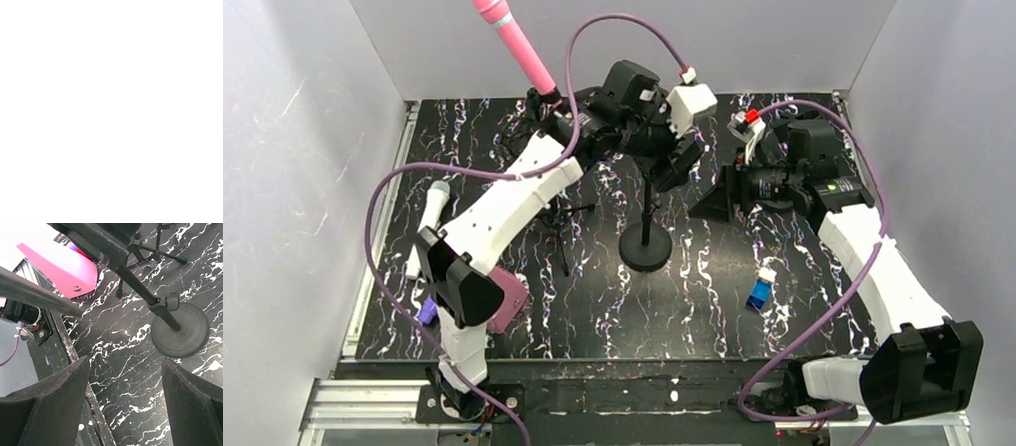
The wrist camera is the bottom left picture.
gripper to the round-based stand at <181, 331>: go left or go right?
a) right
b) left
a

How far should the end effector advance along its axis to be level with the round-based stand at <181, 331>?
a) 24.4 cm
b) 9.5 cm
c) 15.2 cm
c

